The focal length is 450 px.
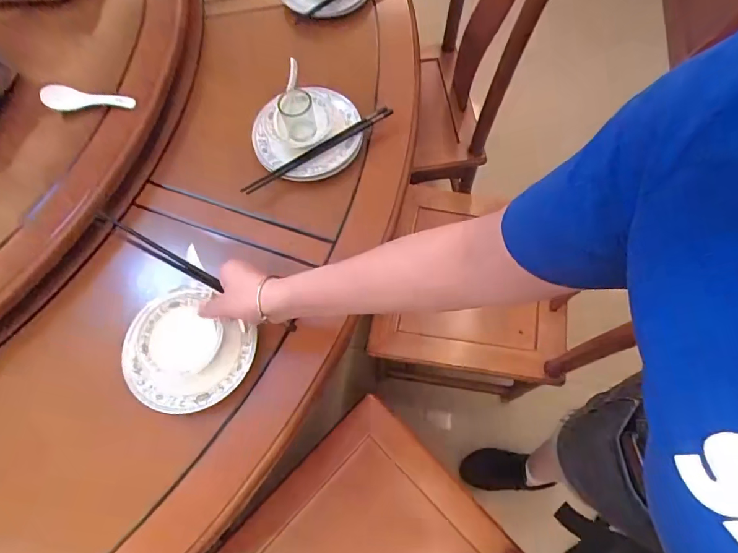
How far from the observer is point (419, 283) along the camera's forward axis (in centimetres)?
45.2

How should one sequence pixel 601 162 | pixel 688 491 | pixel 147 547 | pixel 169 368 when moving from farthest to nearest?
pixel 147 547, pixel 169 368, pixel 601 162, pixel 688 491

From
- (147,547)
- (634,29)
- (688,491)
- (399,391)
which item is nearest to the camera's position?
(688,491)

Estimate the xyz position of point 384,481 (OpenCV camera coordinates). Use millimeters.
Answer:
(49, 642, 1401)

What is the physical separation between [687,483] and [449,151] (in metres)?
0.92

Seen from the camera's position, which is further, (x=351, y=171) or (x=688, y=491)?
(x=351, y=171)

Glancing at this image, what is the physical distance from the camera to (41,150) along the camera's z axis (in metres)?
0.67

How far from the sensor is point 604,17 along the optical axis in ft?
2.93

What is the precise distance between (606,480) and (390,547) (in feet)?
3.19

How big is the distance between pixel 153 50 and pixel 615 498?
2.925 ft

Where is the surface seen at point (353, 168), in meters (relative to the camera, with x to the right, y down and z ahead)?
(-0.023, -0.167, 0.694)

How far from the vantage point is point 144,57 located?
70.5 centimetres

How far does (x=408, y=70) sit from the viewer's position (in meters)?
1.12

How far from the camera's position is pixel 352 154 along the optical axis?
2.236 feet

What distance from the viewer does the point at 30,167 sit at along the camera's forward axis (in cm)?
66.7

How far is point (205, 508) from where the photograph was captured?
33.08 inches

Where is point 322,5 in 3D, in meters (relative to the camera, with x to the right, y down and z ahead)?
(-0.082, -0.480, 0.794)

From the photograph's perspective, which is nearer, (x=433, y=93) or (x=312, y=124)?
(x=312, y=124)

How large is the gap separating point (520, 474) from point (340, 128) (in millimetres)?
928

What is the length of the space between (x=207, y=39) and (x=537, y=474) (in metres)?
1.16

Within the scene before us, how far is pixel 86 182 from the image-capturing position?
69.0 cm

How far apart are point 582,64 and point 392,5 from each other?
444 millimetres

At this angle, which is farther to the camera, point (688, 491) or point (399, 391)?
point (399, 391)
